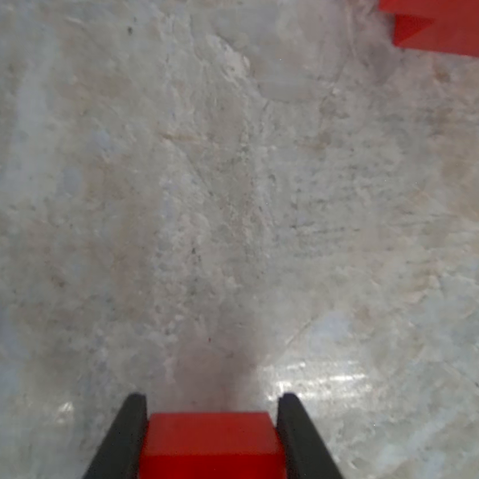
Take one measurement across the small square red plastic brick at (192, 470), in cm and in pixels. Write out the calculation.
Real size ≈ 2.8 cm
Endpoints: (139, 470), (285, 470)
Size in pixels = 285 − 139 = 146 px
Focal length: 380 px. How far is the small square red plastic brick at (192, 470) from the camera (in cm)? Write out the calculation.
Depth = focal length × real size / size in pixels = 380 × 2.8 / 146 = 7.3 cm
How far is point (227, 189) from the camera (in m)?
0.111
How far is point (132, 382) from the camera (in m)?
0.110
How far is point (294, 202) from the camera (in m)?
0.114
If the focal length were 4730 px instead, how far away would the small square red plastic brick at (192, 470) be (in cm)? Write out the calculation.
Depth = focal length × real size / size in pixels = 4730 × 2.8 / 146 = 90.7 cm
